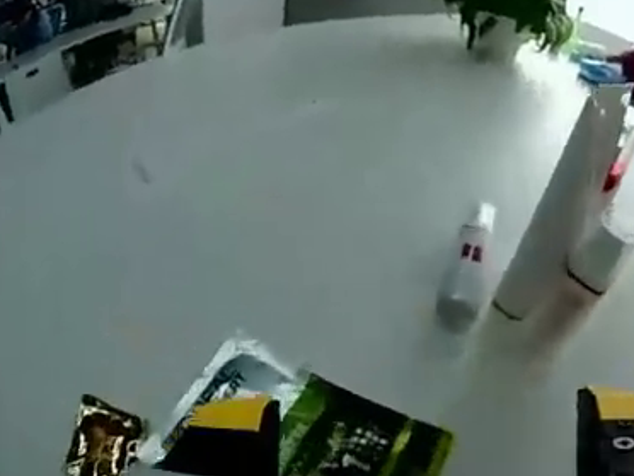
The table at x=203, y=197 is at a depth of 36.4 cm.
Measured from the camera, the small bottle at x=466, y=261 is 24.8 cm away.
The z-distance from the camera to pixel x=184, y=284 is 28.3 cm.
The offset in depth of pixel x=259, y=62 relative to pixel x=360, y=162 is 31.0 cm.
The camera sees pixel x=171, y=372 at a depth of 22.6 cm.
The camera is separated from pixel x=254, y=113 by 50.9 cm.
From the viewpoint of this photo, pixel x=362, y=36 is 89.3 cm away.
The depth of pixel x=164, y=306 is 26.7 cm.
